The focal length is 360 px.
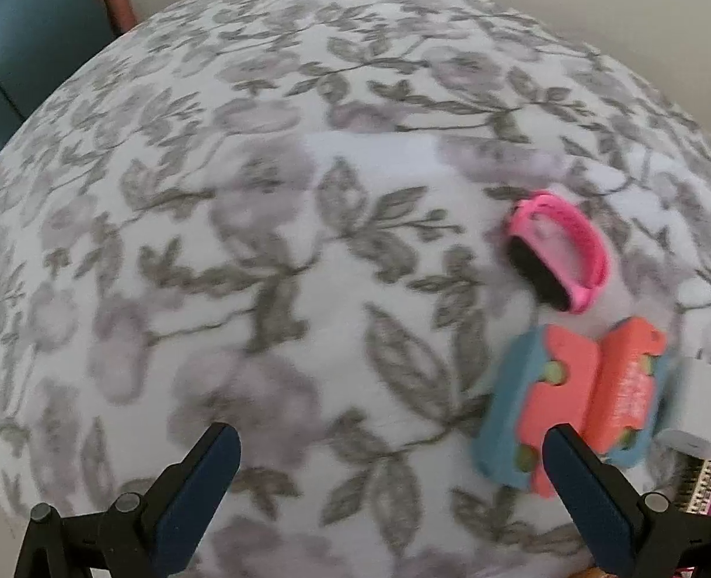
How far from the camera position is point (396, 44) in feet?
0.849

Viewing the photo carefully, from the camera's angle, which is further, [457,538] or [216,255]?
[216,255]

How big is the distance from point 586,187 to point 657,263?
0.065 meters

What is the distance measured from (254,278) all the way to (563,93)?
0.275 metres

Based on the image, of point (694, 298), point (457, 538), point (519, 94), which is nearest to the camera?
point (457, 538)

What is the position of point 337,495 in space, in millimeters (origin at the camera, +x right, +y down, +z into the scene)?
(-9, 85, 131)

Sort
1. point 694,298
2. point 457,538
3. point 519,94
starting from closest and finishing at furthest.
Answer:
point 457,538, point 694,298, point 519,94

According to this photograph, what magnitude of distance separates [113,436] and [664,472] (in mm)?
291

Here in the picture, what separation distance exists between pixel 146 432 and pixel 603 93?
41.8 centimetres

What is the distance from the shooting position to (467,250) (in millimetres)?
172

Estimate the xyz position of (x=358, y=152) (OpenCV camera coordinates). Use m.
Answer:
(0.000, -0.076, 0.190)

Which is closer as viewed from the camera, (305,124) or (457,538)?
(457,538)

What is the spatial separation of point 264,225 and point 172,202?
0.070 m

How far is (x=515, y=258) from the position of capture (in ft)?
0.540

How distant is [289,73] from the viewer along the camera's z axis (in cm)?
24.6

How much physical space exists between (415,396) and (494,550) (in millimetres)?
80

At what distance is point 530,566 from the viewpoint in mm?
109

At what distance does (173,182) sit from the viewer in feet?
0.669

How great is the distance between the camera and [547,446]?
9.4 cm

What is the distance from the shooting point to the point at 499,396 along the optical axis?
0.132m

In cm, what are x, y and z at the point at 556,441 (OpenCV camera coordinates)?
(6.1, 4.5, 8.9)

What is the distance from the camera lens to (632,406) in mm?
116

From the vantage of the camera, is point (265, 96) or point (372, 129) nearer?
point (372, 129)
